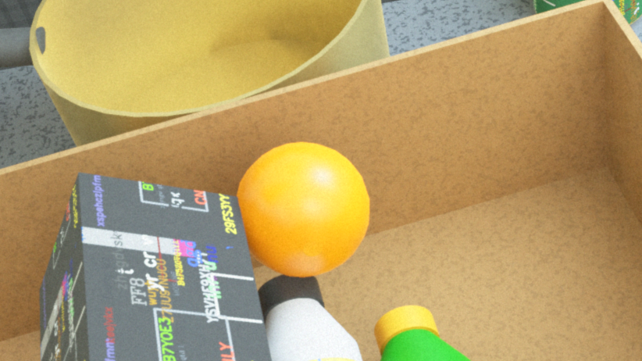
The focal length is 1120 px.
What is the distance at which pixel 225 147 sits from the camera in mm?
566

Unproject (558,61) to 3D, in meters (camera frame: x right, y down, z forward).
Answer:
(0.121, -0.061, 0.571)

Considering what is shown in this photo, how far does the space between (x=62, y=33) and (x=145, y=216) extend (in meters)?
0.24

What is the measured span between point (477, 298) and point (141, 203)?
0.20 metres

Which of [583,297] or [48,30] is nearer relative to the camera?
[583,297]

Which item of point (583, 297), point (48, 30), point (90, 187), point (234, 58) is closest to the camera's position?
point (90, 187)

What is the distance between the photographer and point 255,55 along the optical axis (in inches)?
30.06

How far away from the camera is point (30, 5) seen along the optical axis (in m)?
1.01

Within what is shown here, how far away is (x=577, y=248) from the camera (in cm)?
59.6

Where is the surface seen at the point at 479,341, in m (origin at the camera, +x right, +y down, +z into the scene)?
(0.080, 0.081, 0.568)

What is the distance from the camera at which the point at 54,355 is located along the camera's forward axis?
1.519 ft

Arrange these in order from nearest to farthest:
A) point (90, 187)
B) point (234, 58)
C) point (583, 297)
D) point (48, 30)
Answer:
1. point (90, 187)
2. point (583, 297)
3. point (48, 30)
4. point (234, 58)

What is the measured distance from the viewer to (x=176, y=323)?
0.43 m

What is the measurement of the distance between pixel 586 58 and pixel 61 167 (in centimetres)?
27.1

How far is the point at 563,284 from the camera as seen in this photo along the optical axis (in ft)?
1.91

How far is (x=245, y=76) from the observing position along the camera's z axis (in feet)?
2.46

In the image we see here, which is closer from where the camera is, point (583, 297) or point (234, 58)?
point (583, 297)

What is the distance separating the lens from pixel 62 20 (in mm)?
676

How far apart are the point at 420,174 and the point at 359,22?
0.09 metres

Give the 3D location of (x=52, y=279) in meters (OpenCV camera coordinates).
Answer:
(-0.118, 0.043, 0.492)

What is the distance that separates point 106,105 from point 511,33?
292 millimetres

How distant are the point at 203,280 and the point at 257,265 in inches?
6.91

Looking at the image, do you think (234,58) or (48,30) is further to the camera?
(234,58)
